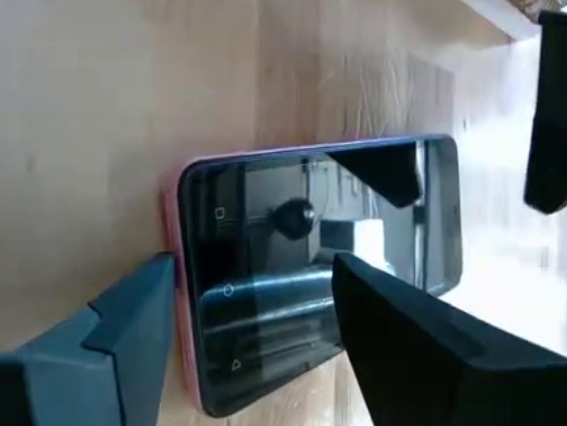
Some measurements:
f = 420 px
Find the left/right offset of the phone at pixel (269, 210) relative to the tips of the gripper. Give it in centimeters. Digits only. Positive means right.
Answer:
+0.3
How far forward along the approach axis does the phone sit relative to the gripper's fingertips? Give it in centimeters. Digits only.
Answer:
2.2
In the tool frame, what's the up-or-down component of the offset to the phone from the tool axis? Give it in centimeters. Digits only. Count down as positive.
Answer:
-0.8
